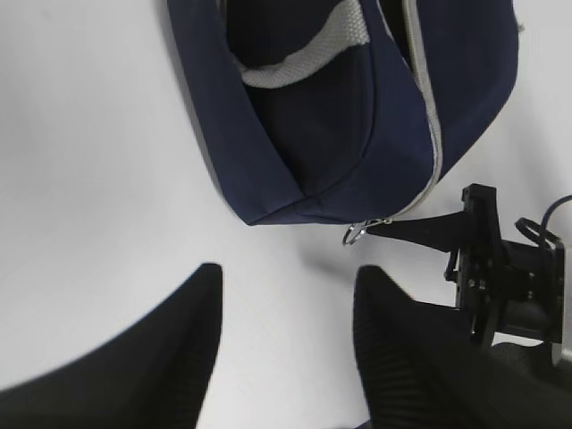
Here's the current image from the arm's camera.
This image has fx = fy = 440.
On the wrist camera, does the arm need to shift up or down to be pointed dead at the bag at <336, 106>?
up
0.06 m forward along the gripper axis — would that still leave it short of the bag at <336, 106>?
yes
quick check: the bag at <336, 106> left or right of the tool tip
right
